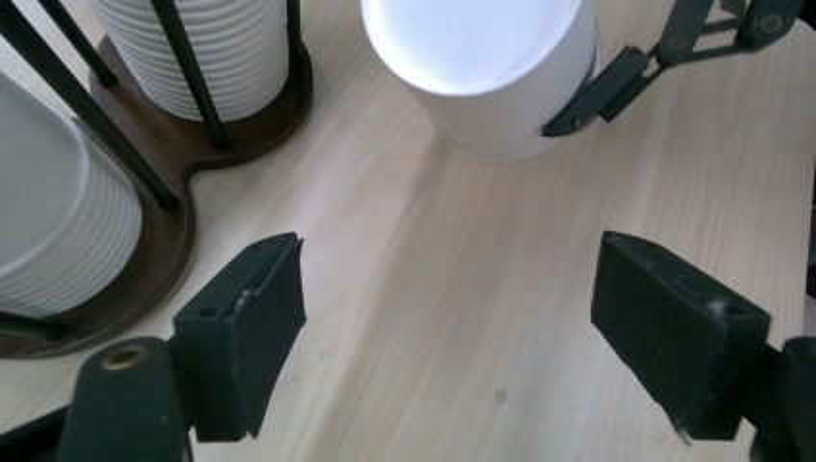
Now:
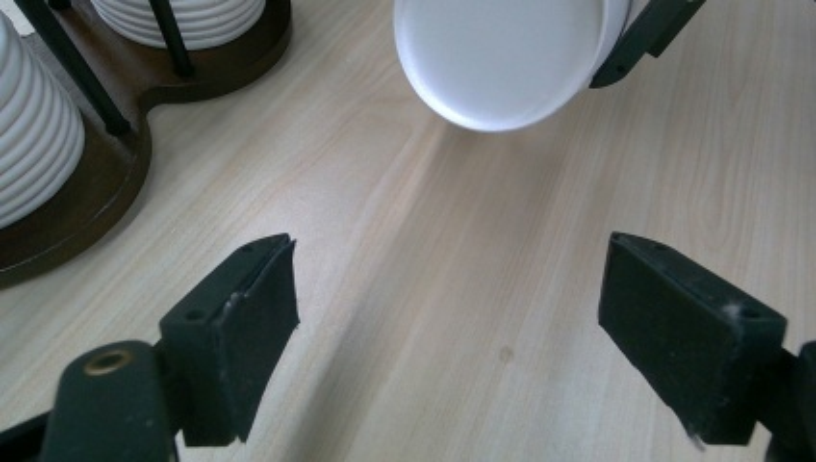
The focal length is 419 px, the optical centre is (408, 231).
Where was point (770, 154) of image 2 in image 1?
[751, 197]
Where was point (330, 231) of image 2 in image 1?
[351, 289]
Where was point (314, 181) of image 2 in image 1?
[337, 242]
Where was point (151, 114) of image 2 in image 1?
[191, 182]
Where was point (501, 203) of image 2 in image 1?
[500, 256]
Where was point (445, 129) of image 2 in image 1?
[452, 185]
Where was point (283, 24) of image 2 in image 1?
[306, 89]
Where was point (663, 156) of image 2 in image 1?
[650, 204]
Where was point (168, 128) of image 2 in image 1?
[207, 194]
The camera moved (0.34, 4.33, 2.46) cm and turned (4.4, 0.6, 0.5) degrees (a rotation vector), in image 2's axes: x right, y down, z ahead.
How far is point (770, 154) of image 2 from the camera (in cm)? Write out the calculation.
In image 1: (751, 197)
Lens distortion: small
Corrected for the turn = (751, 197) rotated by (-4.4, -0.6, -0.5) degrees = (742, 226)
Shift in y = 226 − 154 = 72 px
Pixels from centre = 226 − 231 = -5 px
Depth = (focal length × move down − pixels from centre × move ahead) ÷ shift = (419 × 4.33 − (-5) × 2.46) ÷ 72 = (1814.27 − (-12.3)) ÷ 72 = 1826.57 ÷ 72 = 25.4 cm
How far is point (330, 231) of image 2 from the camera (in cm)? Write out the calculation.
In image 1: (351, 289)
Lens distortion: small
Corrected for the turn = (351, 289) rotated by (-4.4, -0.6, -0.5) degrees = (346, 323)
Shift in y = 323 − 231 = 92 px
Pixels from centre = 323 − 231 = 92 px
Depth = (focal length × move down − pixels from centre × move ahead) ÷ shift = (419 × 4.33 − 92 × 2.46) ÷ 92 = (1814.27 − 226.32) ÷ 92 = 1587.95 ÷ 92 = 17.3 cm
